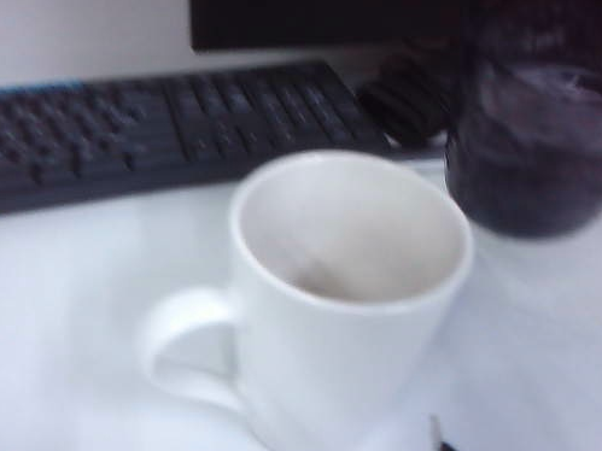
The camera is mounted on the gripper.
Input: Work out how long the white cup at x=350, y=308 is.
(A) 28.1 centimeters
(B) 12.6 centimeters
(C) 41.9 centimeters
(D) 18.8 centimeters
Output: (B)
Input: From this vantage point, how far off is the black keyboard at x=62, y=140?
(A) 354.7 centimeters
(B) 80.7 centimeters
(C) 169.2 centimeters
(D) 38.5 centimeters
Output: (D)
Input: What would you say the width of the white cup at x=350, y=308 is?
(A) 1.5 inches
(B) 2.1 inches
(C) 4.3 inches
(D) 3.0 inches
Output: (D)
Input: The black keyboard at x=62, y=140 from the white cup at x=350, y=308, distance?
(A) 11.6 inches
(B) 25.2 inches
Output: (A)
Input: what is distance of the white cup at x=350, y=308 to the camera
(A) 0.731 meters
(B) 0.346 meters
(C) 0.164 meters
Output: (C)
